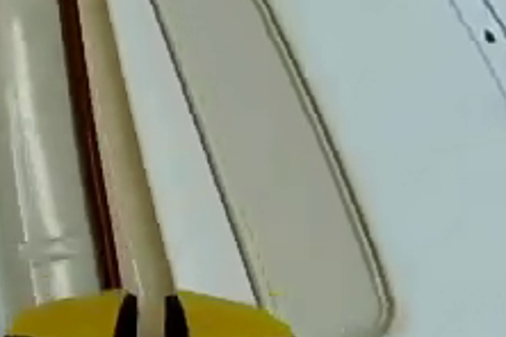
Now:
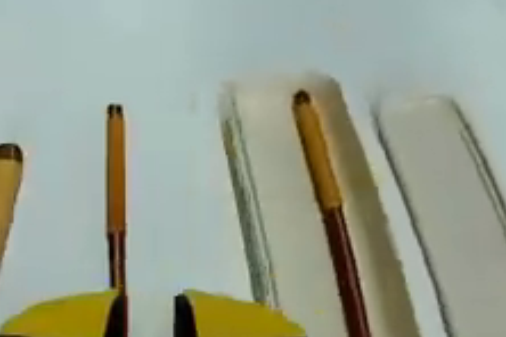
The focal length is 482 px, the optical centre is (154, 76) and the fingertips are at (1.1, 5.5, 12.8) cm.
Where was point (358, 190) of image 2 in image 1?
out of view
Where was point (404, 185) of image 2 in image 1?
out of view
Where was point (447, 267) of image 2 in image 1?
[189, 41]
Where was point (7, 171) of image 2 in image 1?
out of view
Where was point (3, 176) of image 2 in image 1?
out of view
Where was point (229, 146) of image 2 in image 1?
out of view
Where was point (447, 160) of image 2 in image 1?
out of view
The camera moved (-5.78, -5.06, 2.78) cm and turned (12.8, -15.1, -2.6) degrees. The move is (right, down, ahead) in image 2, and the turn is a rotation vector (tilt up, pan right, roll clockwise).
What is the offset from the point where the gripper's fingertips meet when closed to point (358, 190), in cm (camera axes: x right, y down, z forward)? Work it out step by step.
Match in image 1: out of view, so can't triangulate
Estimated depth ≈ 18.4 cm
Right of the camera ≈ 8.5 cm
Down from the camera ≈ 4.7 cm
From the fingertips = (right, down, depth) − fingertips = (8.5, 4.7, 18.4) − (1.1, 5.5, 12.8) = (7.4, -0.8, 5.6) cm
Between the fingers? no
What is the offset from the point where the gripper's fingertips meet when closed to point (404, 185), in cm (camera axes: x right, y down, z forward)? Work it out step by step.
Match in image 1: out of view, so can't triangulate
Estimated depth ≈ 19.6 cm
Right of the camera ≈ 11.5 cm
Down from the camera ≈ 5.0 cm
From the fingertips = (right, down, depth) − fingertips = (11.5, 5.0, 19.6) − (1.1, 5.5, 12.8) = (10.4, -0.5, 6.8) cm
Between the fingers? no
